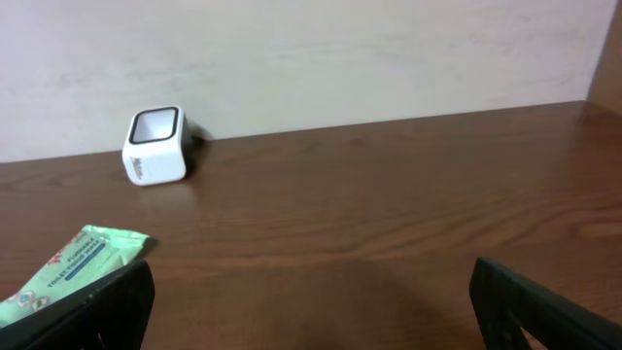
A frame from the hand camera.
Query: From the jaws, how far left or right is the scanner near <155, 146>?
(A) right by 23 cm
(B) left by 23 cm
Result: (B) left by 23 cm
Query: Need depth of the scanner near <155, 146> from the camera.
(A) 28 cm
(B) 46 cm
Result: (B) 46 cm
